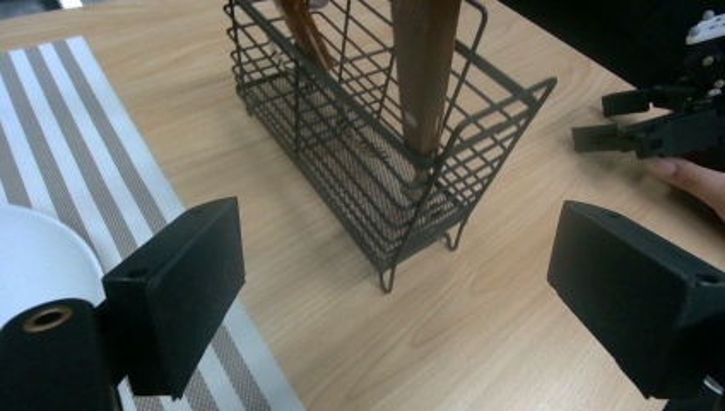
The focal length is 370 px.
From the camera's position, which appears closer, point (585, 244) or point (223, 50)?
point (585, 244)

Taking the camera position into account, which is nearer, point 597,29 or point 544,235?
point 544,235

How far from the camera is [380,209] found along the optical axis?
27.3 cm

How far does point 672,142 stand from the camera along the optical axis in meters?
0.293

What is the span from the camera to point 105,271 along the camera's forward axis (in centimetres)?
23.4

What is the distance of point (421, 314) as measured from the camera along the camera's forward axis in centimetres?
24.5

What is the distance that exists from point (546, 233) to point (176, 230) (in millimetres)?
287

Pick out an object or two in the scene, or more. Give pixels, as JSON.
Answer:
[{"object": "rack", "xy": [377, 136]}, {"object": "brown handle", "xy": [423, 81]}]

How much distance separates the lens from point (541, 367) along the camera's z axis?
0.770 ft

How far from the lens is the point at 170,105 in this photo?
32.6 cm

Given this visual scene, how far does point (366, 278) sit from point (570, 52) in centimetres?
41.7

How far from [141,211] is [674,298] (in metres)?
0.290

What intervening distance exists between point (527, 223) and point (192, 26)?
39.1cm

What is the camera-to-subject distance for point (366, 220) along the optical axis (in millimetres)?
270

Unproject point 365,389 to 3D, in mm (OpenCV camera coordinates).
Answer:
(1, 107, 215)

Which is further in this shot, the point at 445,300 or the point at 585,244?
the point at 445,300

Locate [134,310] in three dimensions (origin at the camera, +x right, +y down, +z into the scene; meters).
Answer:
(-0.038, 0.018, 0.062)

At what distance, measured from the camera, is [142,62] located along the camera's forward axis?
0.353 meters
